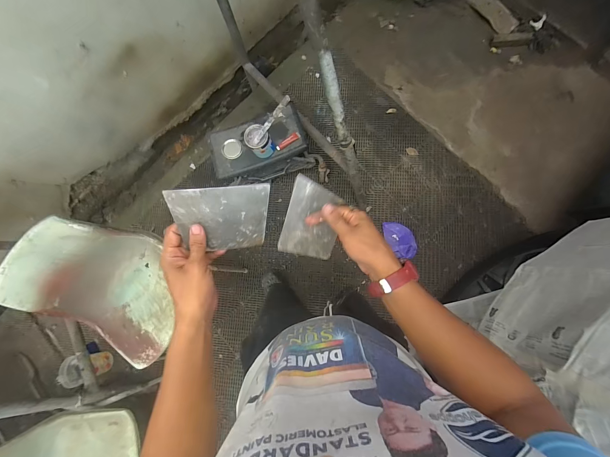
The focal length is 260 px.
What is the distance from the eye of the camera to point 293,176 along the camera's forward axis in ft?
4.775

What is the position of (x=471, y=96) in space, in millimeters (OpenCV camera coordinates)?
(855, -681, 1367)

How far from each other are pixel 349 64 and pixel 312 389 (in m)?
1.598

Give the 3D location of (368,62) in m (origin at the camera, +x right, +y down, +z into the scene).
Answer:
(0.374, -0.978, 1.561)

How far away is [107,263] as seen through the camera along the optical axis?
3.538 ft

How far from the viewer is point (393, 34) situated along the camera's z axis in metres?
1.555

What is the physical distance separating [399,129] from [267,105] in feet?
2.615

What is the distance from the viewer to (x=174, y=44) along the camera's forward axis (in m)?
1.257

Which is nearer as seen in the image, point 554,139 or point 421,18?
point 554,139

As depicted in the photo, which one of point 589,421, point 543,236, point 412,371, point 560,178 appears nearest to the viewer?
point 412,371

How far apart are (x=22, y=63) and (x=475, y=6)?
7.034 ft

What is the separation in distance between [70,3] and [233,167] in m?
0.772

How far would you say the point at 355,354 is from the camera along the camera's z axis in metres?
0.359

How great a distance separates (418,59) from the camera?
5.142ft

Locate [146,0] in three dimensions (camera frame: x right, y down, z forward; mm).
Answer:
(-646, -930, 1078)

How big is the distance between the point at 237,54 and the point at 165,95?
449 millimetres

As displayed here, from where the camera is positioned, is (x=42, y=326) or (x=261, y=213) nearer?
(x=261, y=213)

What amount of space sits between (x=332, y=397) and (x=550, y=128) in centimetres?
181.8

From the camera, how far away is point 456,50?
152.1cm

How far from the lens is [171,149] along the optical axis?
1.802m

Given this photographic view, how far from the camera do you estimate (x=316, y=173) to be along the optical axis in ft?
4.851

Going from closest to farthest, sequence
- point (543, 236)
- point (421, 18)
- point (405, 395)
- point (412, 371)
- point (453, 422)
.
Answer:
1. point (453, 422)
2. point (405, 395)
3. point (412, 371)
4. point (543, 236)
5. point (421, 18)

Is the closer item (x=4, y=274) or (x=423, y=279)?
(x=4, y=274)
